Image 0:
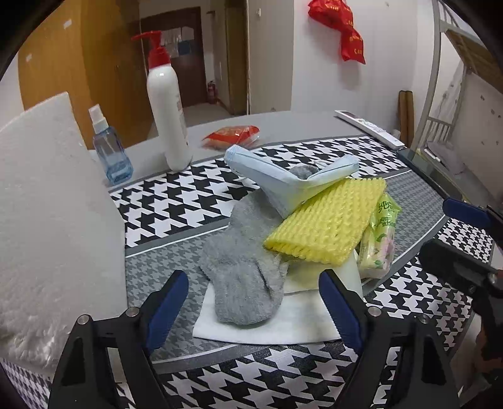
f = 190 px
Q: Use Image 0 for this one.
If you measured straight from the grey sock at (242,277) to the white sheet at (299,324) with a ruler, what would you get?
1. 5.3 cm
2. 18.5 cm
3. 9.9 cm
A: 1. 5.3 cm
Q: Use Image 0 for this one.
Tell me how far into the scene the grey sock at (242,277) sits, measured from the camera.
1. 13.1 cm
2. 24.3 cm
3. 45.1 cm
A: 1. 13.1 cm
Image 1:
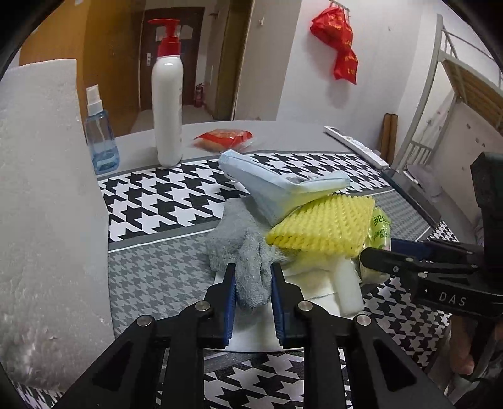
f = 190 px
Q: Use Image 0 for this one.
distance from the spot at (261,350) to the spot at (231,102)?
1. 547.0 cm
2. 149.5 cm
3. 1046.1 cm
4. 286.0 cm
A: 4. 286.0 cm
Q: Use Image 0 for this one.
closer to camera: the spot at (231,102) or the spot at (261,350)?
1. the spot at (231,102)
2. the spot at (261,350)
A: 2. the spot at (261,350)
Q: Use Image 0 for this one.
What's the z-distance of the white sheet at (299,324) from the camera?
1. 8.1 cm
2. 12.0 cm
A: 2. 12.0 cm
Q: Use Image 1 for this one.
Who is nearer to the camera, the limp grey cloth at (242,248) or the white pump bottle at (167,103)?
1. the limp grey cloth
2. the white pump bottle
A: 1. the limp grey cloth
